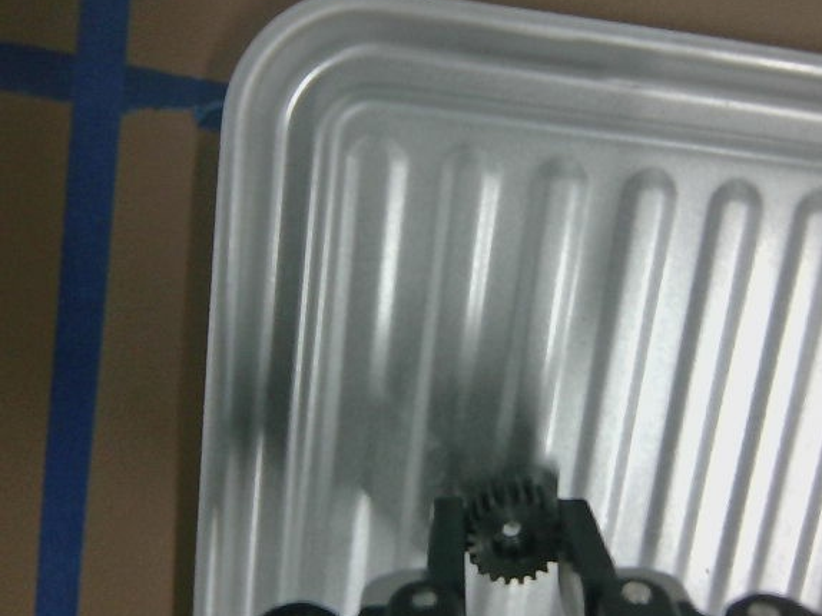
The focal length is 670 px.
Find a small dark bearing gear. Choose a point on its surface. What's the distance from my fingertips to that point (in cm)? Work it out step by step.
Where the fingertips would meet: at (510, 542), depth ~ 16.0 cm
Small dark bearing gear: at (513, 525), depth ~ 14.6 cm
Ahead = object depth - fingertip depth = 14.6 - 16.0 = -1.4 cm
Right of the fingertips ~ 0.0 cm
Down from the fingertips ~ -0.9 cm
Distance = sqrt(ahead**2 + right**2 + down**2) = sqrt((-1.4)**2 + 0.0**2 + (-0.9)**2) = 1.7 cm
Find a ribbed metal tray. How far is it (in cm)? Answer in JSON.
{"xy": [609, 251], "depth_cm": 14.9}
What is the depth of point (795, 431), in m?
0.160
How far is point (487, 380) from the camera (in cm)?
15.3
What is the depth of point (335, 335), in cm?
14.8
